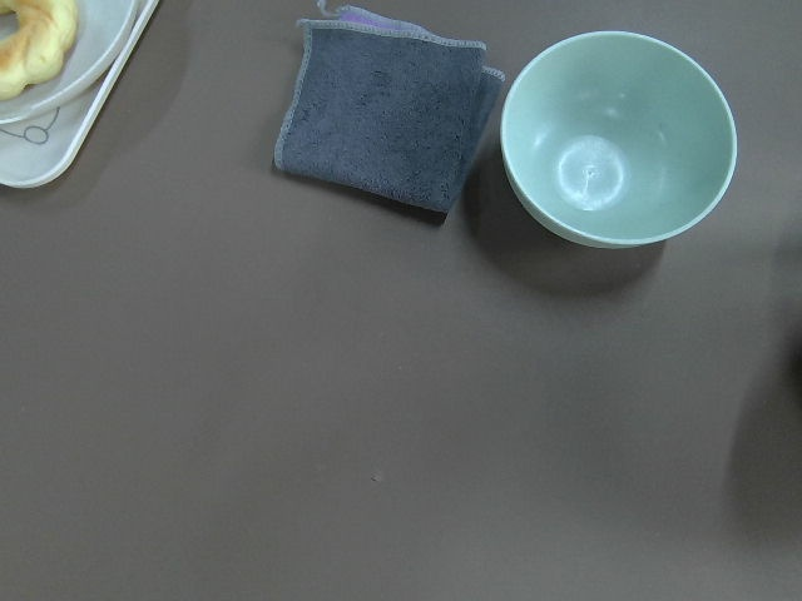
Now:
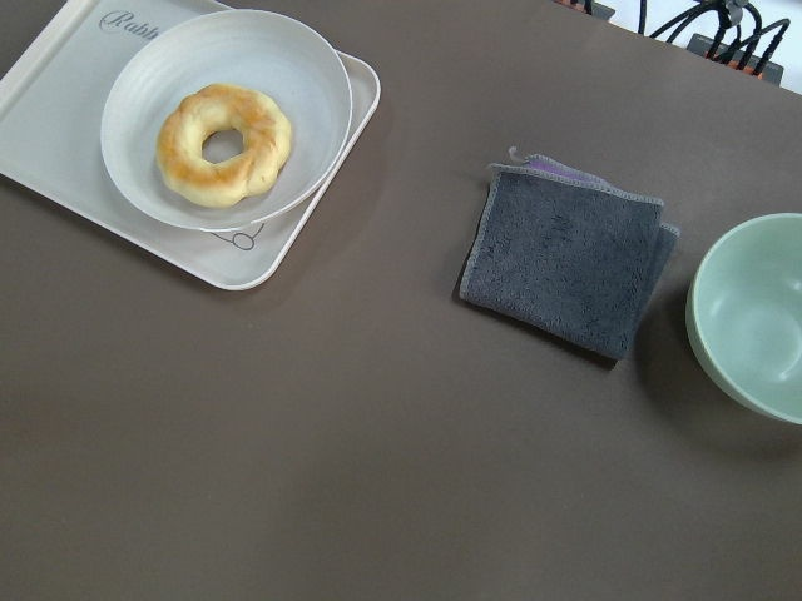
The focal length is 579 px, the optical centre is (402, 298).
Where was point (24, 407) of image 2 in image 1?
out of view
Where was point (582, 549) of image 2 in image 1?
[418, 405]
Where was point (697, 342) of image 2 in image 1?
[509, 176]
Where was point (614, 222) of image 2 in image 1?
[434, 71]
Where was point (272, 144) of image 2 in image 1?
[49, 19]
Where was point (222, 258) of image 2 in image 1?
[13, 155]
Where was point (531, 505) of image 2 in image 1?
[365, 369]
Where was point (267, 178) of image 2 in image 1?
[48, 58]
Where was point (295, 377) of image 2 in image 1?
[106, 272]
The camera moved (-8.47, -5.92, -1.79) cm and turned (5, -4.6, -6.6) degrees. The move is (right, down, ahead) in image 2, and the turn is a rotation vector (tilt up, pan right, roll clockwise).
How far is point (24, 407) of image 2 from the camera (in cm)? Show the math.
Match in image 1: out of view, so can't triangulate
Estimated depth ≈ 41.7 cm
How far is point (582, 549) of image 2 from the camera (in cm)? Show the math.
Match in image 1: (418, 405)
Lens distortion: small
With the camera's turn undone = (418, 405) rotated by (-5, 4.6, 6.6) degrees = (450, 463)
Shift in x = 450 − 582 = -132 px
Pixels from centre = 450 − 402 = 48 px
Depth = (focal length × move right − pixels from centre × move ahead) ÷ shift = (579 × (-8.47) − 48 × (-1.79)) ÷ (-132) = (-4904.13 − (-85.92)) ÷ (-132) = -4818.21 ÷ (-132) = 36.5 cm
